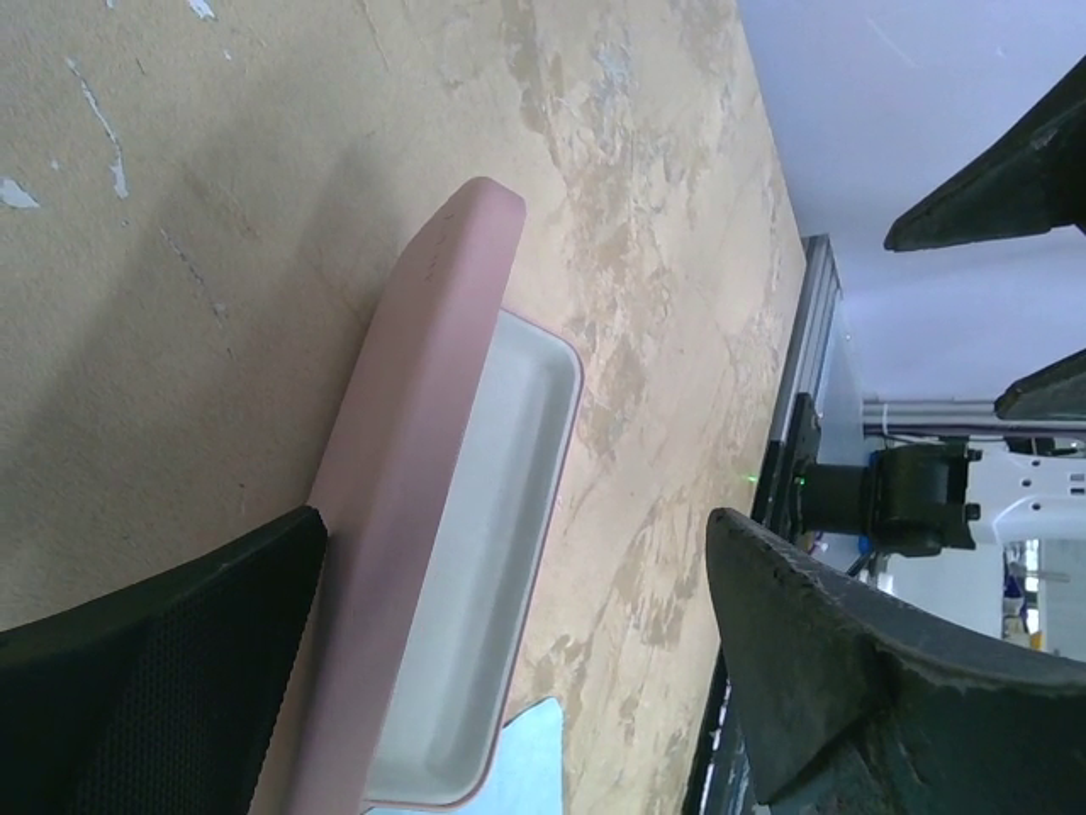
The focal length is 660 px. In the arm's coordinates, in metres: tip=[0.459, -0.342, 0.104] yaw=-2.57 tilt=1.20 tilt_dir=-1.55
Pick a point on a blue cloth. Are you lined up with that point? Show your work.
Blue cloth: at (521, 785)
Going straight down, the gripper lands at: (298, 509)
Offset right in the picture ≈ 0.120 m
Offset up in the picture ≈ -0.126 m
Picture right, in the arm's axes = (cos(yaw), sin(yaw)) = (cos(-2.57), sin(-2.57)) = (-0.841, -0.541)
Picture up, in the arm's axes = (-sin(yaw), cos(yaw)) = (0.541, -0.841)
Move = offset right * picture right + offset up * picture up = 0.120 * (-0.841, -0.541) + (-0.126) * (0.541, -0.841) = (-0.169, 0.041) m
Goal = tip + move = (0.459, -0.342) + (-0.169, 0.041) = (0.290, -0.301) m
Length of the move = sqrt((-0.169)^2 + 0.041^2) = 0.174 m
Lined up (within 0.02 m)? 0.174 >= 0.02, so no
